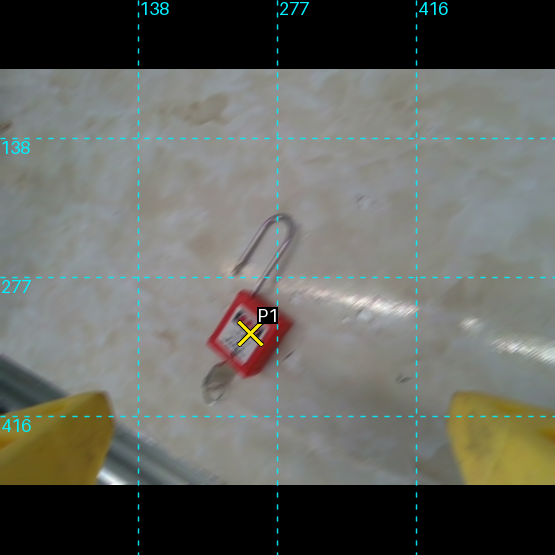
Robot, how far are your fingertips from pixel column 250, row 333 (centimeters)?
13.2
